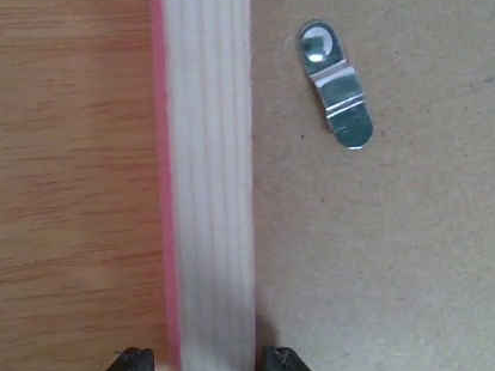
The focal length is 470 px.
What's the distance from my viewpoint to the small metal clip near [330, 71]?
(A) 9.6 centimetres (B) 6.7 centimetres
A

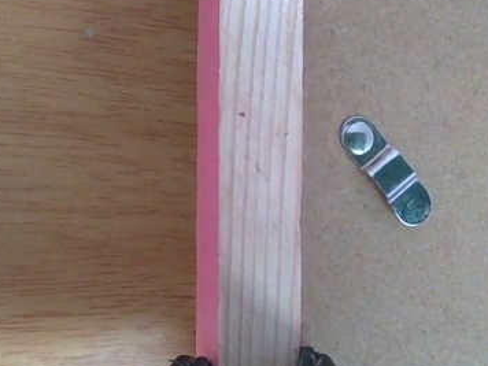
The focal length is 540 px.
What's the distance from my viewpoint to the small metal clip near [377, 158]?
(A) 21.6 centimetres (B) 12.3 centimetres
B

